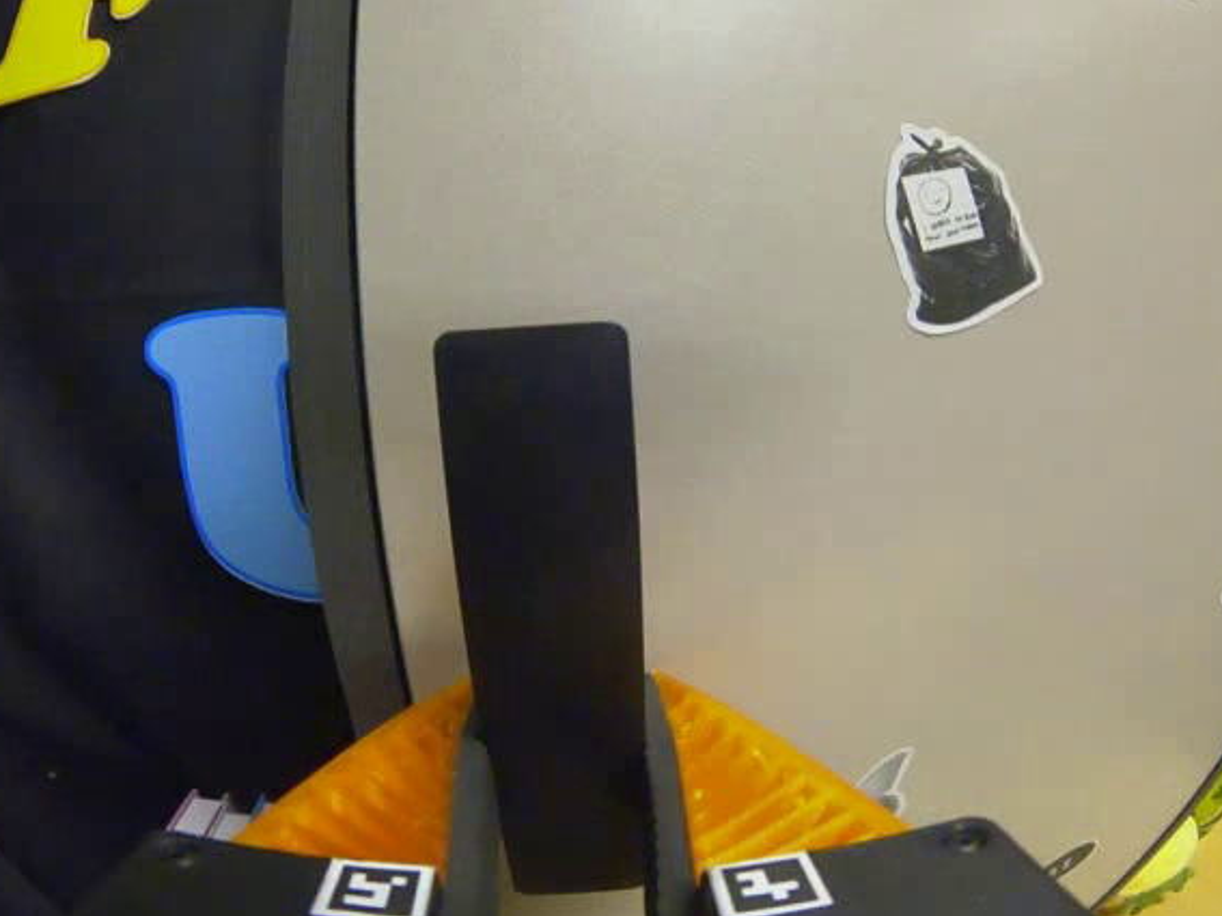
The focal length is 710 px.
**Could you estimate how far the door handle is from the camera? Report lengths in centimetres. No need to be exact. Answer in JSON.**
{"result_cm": 10}

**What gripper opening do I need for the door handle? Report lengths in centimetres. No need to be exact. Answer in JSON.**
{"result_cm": 3}

